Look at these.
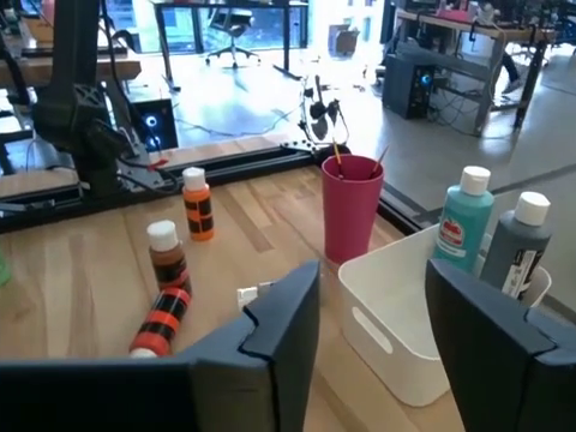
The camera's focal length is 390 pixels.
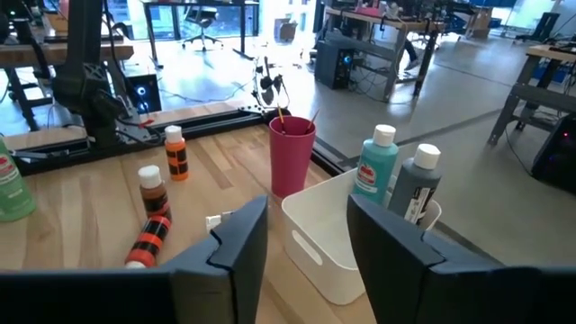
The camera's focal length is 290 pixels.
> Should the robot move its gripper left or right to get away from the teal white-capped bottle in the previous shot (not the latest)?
left
